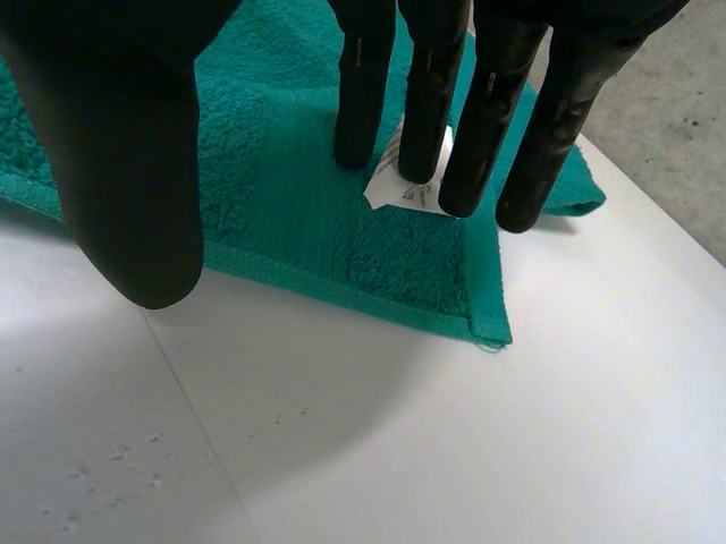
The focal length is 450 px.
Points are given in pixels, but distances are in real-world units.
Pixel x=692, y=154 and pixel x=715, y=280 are 13.8 cm apart.
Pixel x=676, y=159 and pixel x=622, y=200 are 10.2 cm apart.
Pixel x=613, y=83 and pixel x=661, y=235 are 18.8 cm apart.
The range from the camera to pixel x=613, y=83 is 49.7 cm.
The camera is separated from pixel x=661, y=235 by 43.1 cm.
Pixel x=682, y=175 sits 47.3 cm from the camera.
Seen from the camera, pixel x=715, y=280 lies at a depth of 42.1 cm.
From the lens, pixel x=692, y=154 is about 46.4 cm away.
